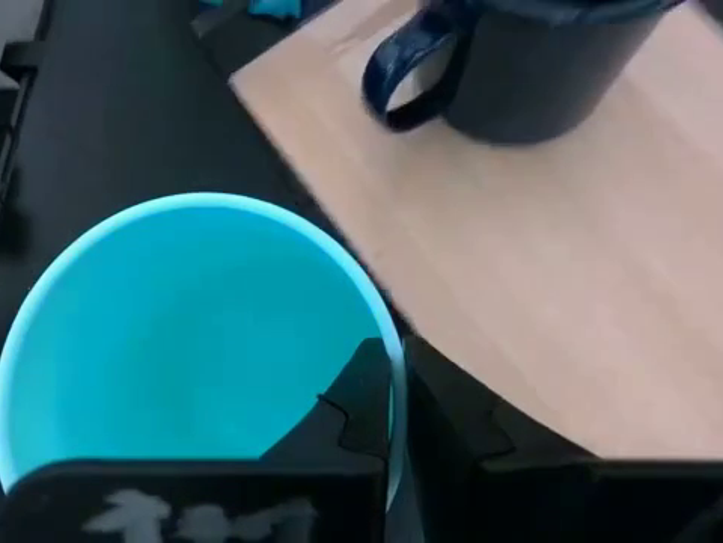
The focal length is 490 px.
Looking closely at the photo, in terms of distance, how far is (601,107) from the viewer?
0.731 feet

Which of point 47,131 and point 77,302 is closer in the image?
point 77,302

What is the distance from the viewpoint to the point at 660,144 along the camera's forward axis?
8.57 inches

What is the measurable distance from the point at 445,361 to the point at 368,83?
4.53 inches

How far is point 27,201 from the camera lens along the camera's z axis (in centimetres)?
38.8

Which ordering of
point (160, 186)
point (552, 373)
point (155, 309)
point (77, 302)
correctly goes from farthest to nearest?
point (160, 186)
point (552, 373)
point (155, 309)
point (77, 302)

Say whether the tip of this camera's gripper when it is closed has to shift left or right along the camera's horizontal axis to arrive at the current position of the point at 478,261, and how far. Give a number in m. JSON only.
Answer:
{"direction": "right", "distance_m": 0.043}

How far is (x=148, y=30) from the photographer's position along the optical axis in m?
0.416

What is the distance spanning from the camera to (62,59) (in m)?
0.415

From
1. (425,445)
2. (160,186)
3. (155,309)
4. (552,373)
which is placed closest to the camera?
(425,445)

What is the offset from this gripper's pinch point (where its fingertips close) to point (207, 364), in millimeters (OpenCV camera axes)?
(-55, 9, 40)

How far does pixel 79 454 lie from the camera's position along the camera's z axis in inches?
4.38

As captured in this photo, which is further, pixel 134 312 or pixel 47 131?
pixel 47 131

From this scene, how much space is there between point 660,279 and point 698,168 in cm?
5.3

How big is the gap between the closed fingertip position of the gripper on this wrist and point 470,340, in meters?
0.104

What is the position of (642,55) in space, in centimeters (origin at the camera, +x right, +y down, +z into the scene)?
(12.9, -9.9, 22.7)

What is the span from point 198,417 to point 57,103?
0.383 metres

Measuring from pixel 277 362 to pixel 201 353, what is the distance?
24mm

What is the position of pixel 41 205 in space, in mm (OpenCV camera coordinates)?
(-261, -53, 386)

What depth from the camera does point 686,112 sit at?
220 millimetres

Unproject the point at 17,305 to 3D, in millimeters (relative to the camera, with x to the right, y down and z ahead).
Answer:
(-269, 27, 370)

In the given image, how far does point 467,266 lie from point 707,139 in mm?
119

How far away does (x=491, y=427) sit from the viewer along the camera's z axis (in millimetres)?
66

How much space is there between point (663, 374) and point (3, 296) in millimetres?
439

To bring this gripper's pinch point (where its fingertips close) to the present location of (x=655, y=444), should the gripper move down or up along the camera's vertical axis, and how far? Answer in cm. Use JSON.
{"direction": "down", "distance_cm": 4.8}

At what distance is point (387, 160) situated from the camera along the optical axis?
0.736 feet

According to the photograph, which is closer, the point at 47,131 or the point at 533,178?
the point at 533,178
